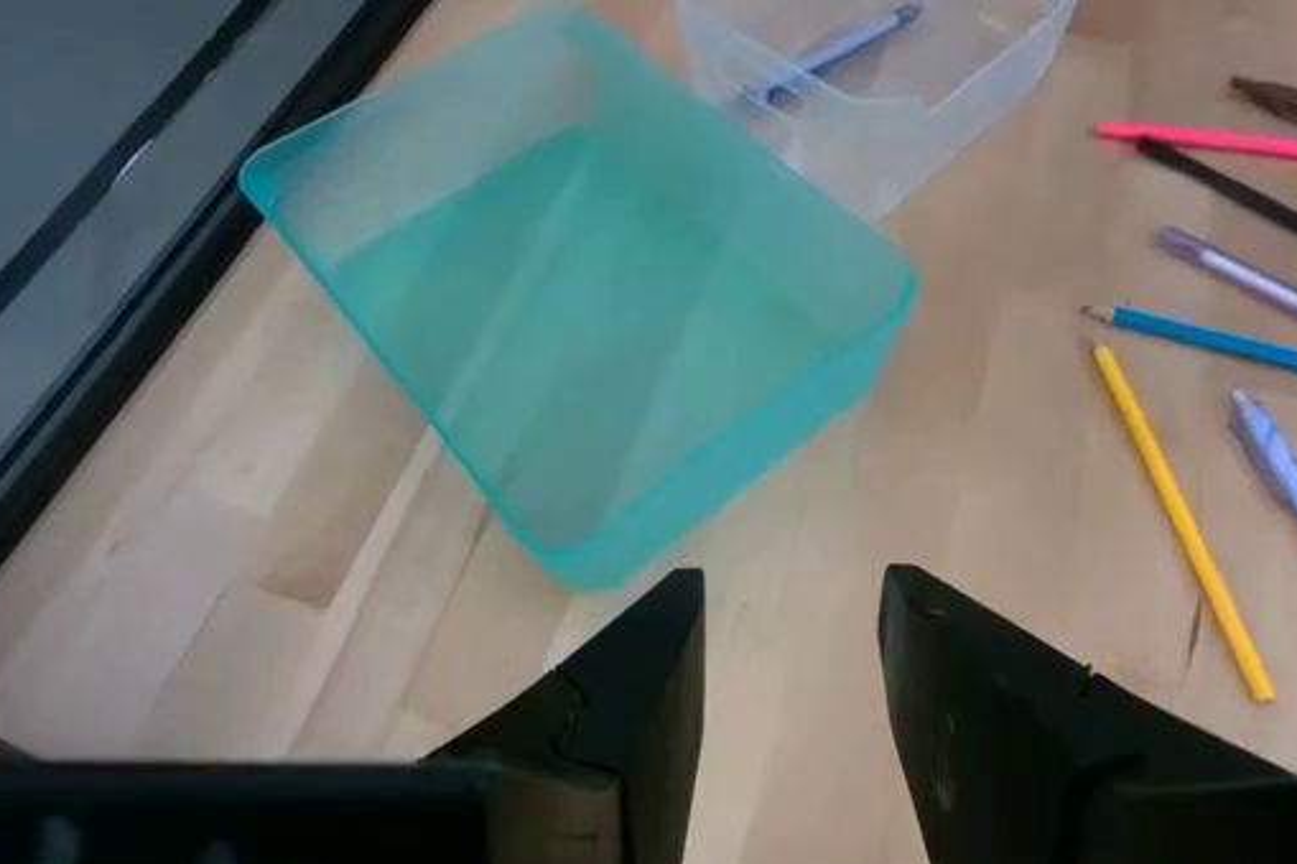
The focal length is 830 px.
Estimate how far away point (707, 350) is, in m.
0.391
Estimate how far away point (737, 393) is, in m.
0.378
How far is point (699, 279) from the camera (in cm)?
41.1
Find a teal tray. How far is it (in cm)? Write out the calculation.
Position in the image: (582, 335)
Edges: (408, 394), (742, 130)
Size in pixels = √((742 − 408)² + (394 − 130)²) = 426 px
True size ≈ 19.5 cm
Distance from the camera = focal length × true size ÷ size in pixels = 830 × 19.5 ÷ 426 = 38.0 cm
